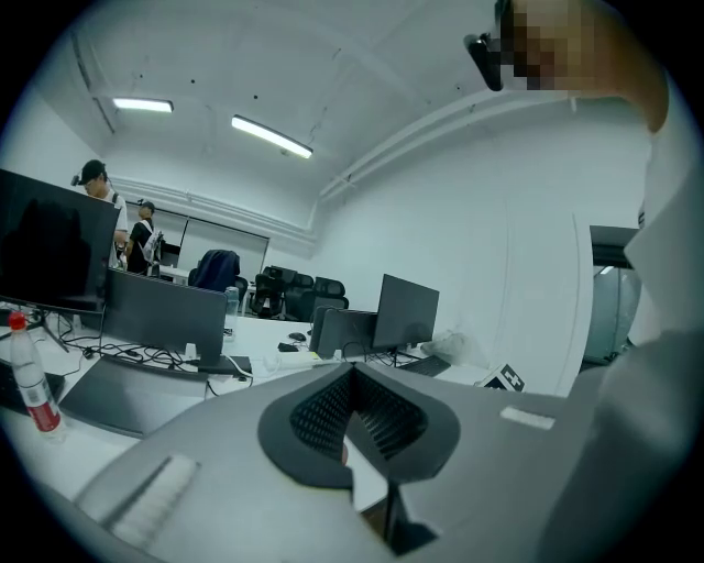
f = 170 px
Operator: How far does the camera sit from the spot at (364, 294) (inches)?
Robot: About 84.6 inches from the camera.
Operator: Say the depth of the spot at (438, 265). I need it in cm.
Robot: 140.4 centimetres or so.
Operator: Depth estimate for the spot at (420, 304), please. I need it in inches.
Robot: Roughly 37.7 inches from the viewpoint.
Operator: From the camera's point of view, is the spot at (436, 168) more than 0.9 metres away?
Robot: yes
